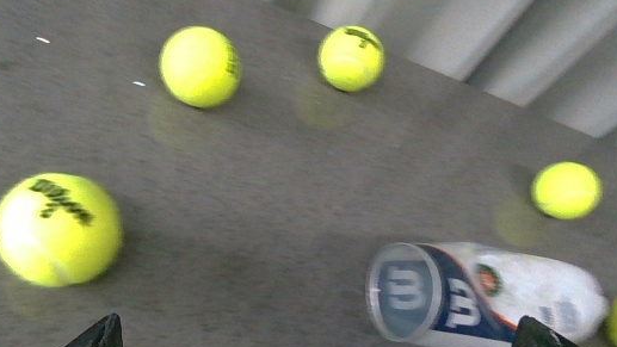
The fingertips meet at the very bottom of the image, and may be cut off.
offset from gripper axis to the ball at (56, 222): left: 4.9 inches; down: 2.1 inches
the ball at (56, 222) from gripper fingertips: 7.9 inches
